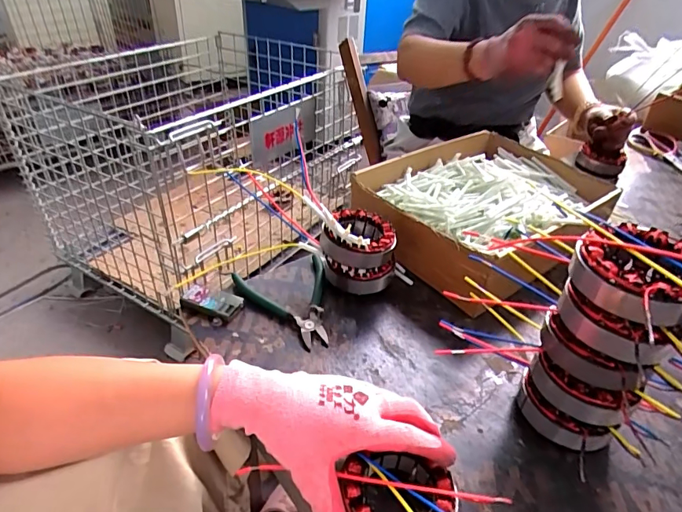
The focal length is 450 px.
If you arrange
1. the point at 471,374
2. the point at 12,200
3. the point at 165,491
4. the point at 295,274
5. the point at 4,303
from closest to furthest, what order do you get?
the point at 165,491 < the point at 471,374 < the point at 295,274 < the point at 4,303 < the point at 12,200

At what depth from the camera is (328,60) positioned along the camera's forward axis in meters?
1.351

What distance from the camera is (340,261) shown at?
0.518m

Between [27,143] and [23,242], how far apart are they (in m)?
0.568

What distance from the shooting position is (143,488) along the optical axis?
37.9 centimetres

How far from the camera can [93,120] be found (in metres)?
1.004

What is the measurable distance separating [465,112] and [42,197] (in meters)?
1.130

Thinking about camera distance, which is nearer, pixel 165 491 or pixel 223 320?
pixel 165 491

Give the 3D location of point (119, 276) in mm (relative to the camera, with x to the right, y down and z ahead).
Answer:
(-588, 53, 1207)

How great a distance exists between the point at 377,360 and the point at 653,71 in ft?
4.280

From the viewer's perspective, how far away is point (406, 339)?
0.505 metres

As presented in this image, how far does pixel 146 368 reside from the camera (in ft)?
1.145

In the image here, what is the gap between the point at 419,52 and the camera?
0.822m

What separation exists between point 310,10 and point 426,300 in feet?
5.636

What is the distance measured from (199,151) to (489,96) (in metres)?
0.606

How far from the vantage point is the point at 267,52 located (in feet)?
5.034

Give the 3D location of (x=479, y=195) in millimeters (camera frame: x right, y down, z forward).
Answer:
(182, -79, 597)

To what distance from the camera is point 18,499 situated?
0.328m

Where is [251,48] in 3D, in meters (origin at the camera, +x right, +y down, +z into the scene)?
(-0.318, -0.735, 1.606)

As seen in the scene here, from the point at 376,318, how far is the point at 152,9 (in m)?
2.555

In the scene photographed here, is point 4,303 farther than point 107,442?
Yes

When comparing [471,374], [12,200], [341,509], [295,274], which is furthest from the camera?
[12,200]

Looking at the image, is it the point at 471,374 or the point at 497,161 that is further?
the point at 497,161
